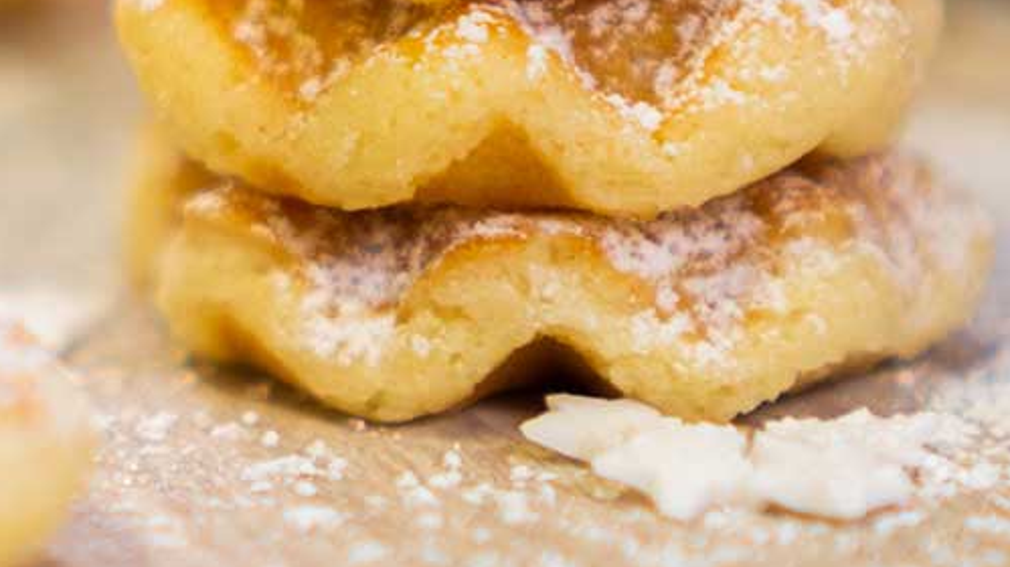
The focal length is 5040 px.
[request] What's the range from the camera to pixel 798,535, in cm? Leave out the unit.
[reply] 28.5
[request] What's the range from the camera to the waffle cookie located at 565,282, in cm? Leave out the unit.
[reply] 29.8
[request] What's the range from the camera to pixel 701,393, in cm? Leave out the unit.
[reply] 29.6
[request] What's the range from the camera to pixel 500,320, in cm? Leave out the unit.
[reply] 29.8
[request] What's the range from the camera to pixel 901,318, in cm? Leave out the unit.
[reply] 30.4
